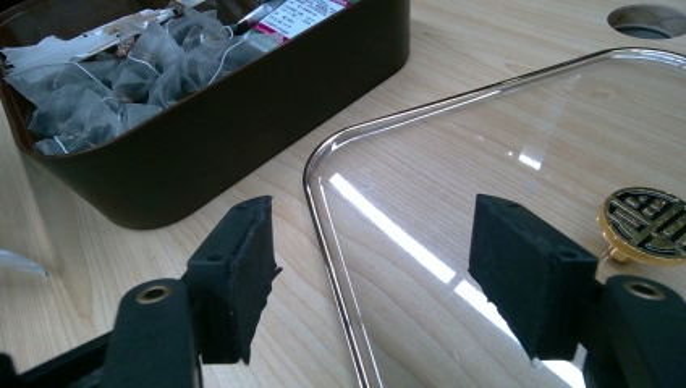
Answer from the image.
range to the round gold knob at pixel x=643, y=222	132 millimetres.
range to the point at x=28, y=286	192 millimetres.
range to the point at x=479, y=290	154 millimetres.
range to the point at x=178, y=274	182 millimetres.
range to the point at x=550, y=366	128 millimetres.
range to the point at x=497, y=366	135 millimetres.
